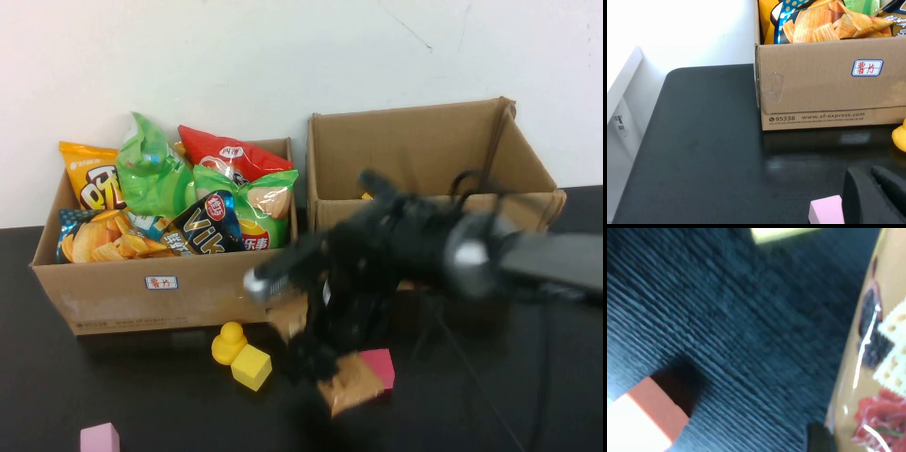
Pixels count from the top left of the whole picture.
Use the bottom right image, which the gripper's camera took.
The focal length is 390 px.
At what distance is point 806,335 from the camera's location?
0.221 m

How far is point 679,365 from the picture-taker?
229 mm

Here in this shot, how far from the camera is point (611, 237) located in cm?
21.6

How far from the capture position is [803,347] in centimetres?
22.2

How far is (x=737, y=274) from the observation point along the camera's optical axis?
21.5 centimetres

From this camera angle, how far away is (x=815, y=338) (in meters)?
0.221

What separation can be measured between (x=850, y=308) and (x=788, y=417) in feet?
0.238

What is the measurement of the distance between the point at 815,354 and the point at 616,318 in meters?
0.115

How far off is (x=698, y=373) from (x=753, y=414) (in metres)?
0.041

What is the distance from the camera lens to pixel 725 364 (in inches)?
8.96

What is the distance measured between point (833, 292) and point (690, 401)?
10.4cm

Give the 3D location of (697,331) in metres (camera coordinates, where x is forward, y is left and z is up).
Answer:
(0.224, 0.034, 0.005)

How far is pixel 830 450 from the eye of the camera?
0.096 metres

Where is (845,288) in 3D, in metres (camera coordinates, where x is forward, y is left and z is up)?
(0.213, -0.048, 0.028)

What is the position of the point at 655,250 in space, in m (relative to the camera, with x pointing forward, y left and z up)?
(0.215, 0.055, 0.049)

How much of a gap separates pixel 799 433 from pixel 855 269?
0.100 meters

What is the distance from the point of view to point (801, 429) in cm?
23.2
